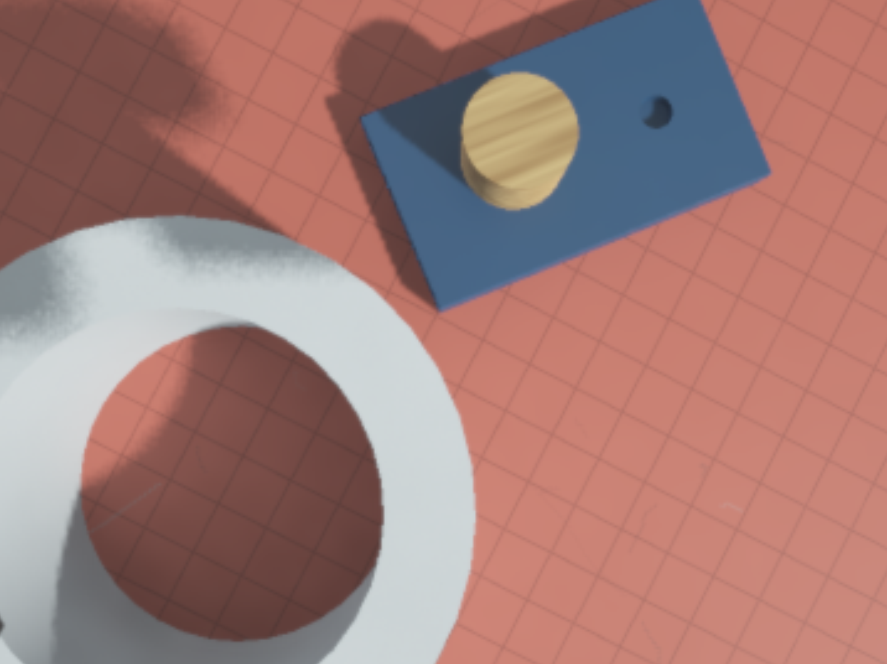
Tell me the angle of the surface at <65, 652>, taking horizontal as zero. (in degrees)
90 deg
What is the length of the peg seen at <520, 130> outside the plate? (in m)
0.020 m
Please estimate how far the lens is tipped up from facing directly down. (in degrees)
4 deg
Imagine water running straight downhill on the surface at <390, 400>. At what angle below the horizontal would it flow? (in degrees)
0 deg
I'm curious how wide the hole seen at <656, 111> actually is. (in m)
0.008 m
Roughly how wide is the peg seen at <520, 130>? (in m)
0.024 m
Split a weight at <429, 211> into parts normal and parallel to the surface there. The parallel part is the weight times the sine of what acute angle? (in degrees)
0 deg
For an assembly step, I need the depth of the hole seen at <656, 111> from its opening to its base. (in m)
0.004 m
